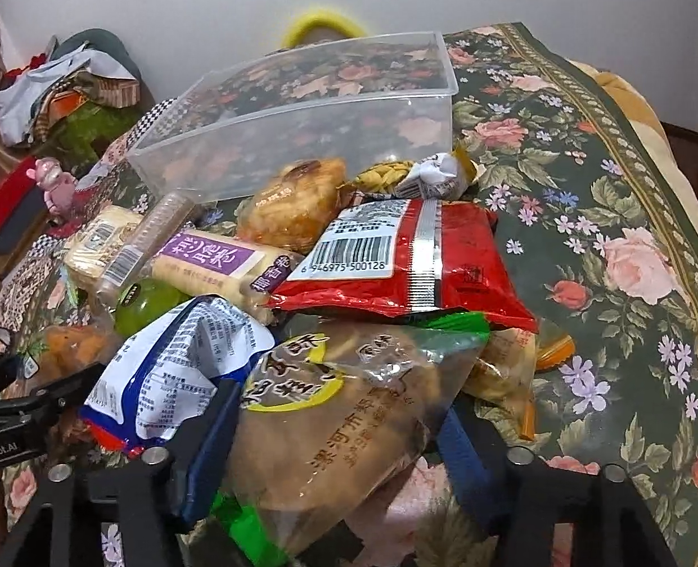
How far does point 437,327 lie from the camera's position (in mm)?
104

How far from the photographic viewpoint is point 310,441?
0.086 metres

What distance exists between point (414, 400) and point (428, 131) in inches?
6.53

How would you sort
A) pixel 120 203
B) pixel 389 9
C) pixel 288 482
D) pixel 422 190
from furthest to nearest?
pixel 389 9 → pixel 120 203 → pixel 422 190 → pixel 288 482

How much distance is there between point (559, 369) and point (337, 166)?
6.60 inches

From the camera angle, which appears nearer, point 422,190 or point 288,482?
point 288,482

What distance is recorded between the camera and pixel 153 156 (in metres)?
0.231

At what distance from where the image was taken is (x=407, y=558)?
0.281 feet

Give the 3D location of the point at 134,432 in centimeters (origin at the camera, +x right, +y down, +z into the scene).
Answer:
(-8.4, 5.8, 10.9)

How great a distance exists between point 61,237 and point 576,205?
104.3cm

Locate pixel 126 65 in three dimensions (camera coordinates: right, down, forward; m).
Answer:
(-0.991, -1.021, 1.112)

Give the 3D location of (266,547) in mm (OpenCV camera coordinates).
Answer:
(-22, 71, 72)

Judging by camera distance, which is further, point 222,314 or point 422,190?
point 422,190

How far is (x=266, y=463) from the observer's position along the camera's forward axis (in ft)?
0.277

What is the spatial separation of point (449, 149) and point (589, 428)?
0.177 metres

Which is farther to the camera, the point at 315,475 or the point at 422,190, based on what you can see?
the point at 422,190

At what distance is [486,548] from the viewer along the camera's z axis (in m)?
0.083

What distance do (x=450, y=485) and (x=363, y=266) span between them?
0.271 ft

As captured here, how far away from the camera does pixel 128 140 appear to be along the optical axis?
2.850 ft

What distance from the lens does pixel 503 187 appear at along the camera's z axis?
0.206 m

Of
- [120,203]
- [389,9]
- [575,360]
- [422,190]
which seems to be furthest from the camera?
[389,9]

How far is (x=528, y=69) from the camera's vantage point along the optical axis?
0.333m

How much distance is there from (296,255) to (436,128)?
4.51 inches
